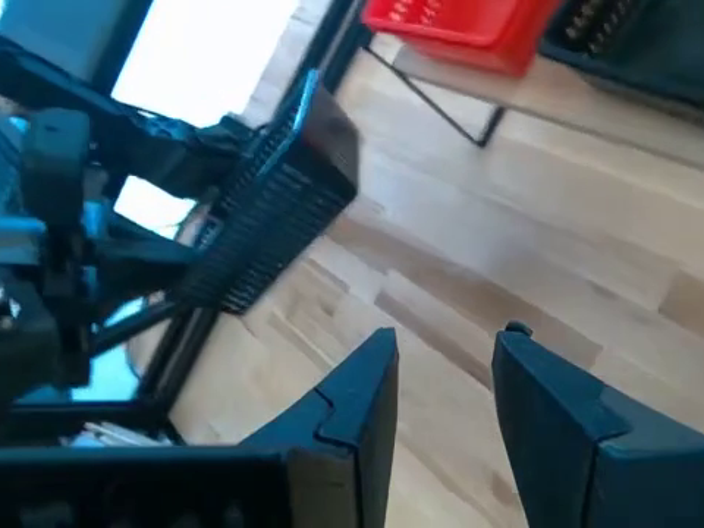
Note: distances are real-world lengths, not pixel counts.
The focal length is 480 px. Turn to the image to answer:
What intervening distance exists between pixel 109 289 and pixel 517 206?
345 millimetres

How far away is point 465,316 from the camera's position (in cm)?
45.7

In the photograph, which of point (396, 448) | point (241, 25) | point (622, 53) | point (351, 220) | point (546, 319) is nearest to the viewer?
point (622, 53)

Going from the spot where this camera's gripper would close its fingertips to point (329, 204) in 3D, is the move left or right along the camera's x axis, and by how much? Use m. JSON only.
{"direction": "left", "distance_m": 0.035}

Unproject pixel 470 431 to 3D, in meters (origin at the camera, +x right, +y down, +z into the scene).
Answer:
(0.110, 0.155, 0.430)

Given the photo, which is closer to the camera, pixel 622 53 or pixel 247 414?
pixel 622 53

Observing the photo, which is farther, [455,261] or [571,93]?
[455,261]

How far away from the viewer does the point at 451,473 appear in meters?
0.43

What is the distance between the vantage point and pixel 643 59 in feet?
0.85

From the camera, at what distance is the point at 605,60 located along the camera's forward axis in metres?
0.27

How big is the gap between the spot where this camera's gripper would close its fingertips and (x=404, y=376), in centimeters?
39.2

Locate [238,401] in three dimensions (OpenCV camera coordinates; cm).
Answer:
(-14.5, 17.8, 63.4)

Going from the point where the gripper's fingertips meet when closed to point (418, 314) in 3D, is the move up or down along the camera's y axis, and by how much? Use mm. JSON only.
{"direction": "down", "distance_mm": 34}

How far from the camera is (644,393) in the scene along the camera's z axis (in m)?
0.35

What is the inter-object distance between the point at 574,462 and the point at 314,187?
0.22 metres

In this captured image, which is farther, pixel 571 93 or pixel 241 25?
pixel 241 25

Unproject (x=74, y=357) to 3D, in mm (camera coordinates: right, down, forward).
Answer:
(-170, 58, 311)

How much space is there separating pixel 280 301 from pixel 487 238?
0.941 feet

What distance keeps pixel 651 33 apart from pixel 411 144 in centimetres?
30.3

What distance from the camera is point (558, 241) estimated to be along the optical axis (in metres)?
0.41

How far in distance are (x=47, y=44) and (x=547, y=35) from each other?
920 millimetres

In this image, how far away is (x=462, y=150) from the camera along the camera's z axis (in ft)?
1.63

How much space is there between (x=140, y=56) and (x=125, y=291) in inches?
30.61

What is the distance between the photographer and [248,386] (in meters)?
0.63

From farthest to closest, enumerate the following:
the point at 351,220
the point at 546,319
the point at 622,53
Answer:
the point at 351,220, the point at 546,319, the point at 622,53

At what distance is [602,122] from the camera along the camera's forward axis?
270 mm

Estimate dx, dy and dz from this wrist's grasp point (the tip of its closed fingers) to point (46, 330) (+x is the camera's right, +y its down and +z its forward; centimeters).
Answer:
(-17.8, 1.6, 15.3)
